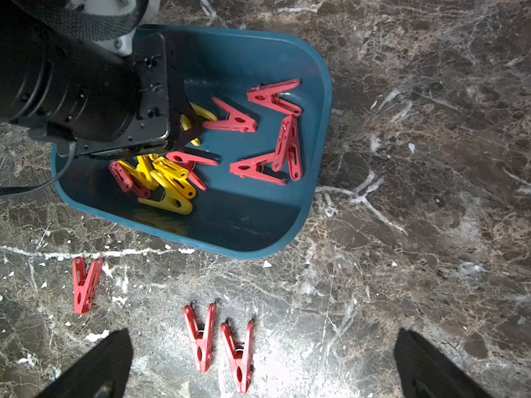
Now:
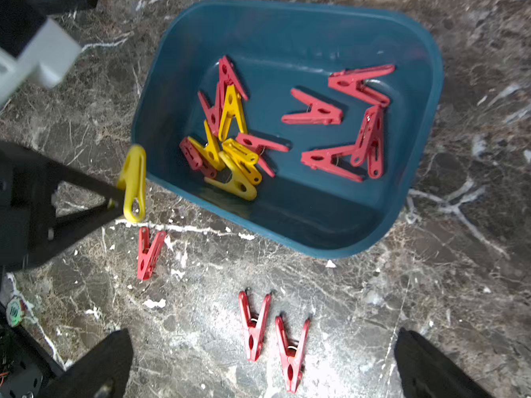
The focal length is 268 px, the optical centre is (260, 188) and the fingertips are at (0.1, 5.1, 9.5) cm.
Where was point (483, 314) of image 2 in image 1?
[394, 285]
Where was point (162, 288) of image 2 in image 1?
[104, 318]
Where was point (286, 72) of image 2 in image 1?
[209, 89]
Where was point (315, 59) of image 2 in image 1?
[233, 77]
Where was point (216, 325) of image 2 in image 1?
[164, 344]
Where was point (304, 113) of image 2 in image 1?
[224, 124]
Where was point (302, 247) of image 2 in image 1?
[235, 253]
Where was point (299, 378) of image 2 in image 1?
[249, 378]
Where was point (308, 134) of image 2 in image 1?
[234, 146]
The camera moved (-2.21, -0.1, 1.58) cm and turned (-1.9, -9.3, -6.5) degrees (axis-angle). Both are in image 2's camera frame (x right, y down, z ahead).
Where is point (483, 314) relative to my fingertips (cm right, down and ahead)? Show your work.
In image 1: (394, 285)
Lens distortion: small
Corrected for the turn = (394, 285) rotated by (1.9, 9.3, 6.5) degrees = (438, 302)
Shift in x = 438 - 483 = -45 px
Pixels from centre = 438 - 260 = 178 px
Depth = (focal length * move right - pixels from centre * move ahead) / shift = (268 * (-2.21) - 178 * 1.58) / (-45) = (-592.28 - 281.24) / (-45) = -873.52 / (-45) = 19.4 cm
Right of the camera: about 16.2 cm
Down from the camera: about 8.5 cm
From the fingertips = (right, down, depth) - fingertips = (16.2, 8.5, 19.4) - (0.1, 5.1, 9.5) = (16.1, 3.4, 9.9) cm
Is that point where the fingertips would close? no
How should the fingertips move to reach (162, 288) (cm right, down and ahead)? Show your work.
In image 1: (104, 318)
Lens distortion: small
Corrected for the turn = (104, 318) rotated by (1.9, 9.3, 6.5) degrees = (148, 283)
Shift in x = 148 - 162 = -14 px
Pixels from centre = 148 - 260 = -112 px
Depth = (focal length * move right - pixels from centre * move ahead) / shift = (268 * (-2.21) - (-112) * 1.58) / (-14) = (-592.28 - (-176.96)) / (-14) = -415.32 / (-14) = 29.7 cm
Right of the camera: about -10.8 cm
Down from the camera: about 10.2 cm
From the fingertips = (right, down, depth) - fingertips = (-10.8, 10.2, 29.7) - (0.1, 5.1, 9.5) = (-10.9, 5.1, 20.2) cm
Is that point where the fingertips would close? no
